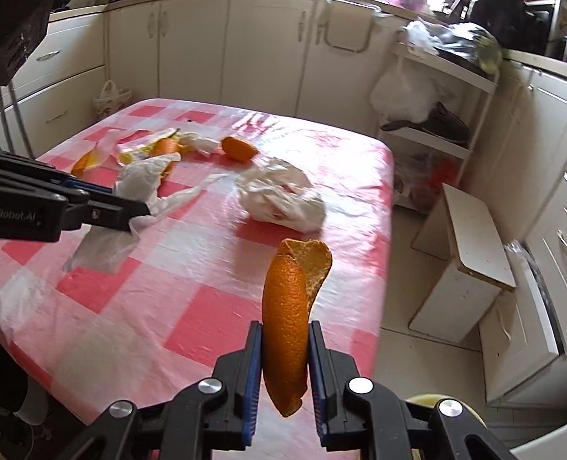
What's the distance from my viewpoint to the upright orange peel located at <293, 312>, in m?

0.108 m

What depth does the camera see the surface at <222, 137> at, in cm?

39.5 cm

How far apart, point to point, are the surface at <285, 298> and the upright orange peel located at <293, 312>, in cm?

0.7 cm

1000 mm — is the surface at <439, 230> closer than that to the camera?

yes

